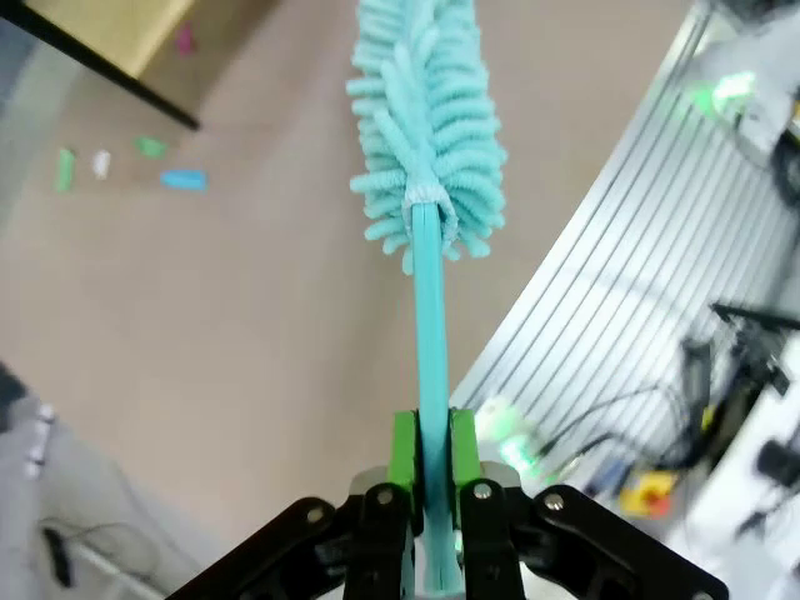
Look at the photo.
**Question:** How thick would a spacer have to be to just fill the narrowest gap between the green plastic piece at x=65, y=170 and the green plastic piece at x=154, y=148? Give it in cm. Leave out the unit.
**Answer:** 9.3

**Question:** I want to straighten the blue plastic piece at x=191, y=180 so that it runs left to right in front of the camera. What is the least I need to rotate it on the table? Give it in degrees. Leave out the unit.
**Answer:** 5

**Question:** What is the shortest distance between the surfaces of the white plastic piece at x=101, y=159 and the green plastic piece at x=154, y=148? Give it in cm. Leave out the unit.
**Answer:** 3.5

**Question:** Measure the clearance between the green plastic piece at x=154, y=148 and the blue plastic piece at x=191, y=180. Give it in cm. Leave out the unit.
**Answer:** 1.8

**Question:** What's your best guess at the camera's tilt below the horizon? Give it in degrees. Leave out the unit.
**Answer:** 81

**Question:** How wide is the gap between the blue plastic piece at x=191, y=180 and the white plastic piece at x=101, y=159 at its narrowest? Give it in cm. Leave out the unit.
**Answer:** 7.4

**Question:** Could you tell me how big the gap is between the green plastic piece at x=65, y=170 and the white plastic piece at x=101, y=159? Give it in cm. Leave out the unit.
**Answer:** 3.1

